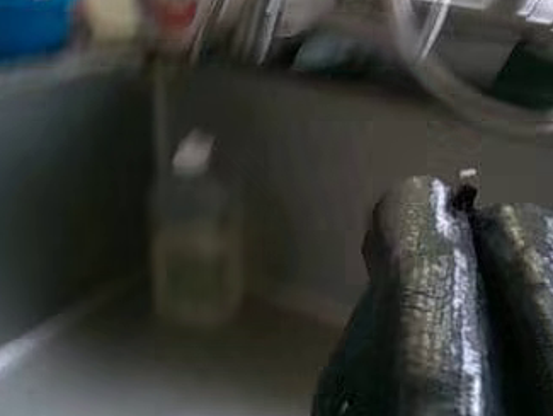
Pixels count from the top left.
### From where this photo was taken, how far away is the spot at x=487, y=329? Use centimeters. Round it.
7 cm.

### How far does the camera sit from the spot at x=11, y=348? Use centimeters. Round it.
59 cm.

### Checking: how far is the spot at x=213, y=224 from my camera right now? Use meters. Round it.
0.61 m.

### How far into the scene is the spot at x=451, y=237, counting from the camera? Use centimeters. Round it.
8 cm.

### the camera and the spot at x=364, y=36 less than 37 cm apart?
No.

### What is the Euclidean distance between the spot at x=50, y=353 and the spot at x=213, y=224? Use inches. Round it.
7 in.

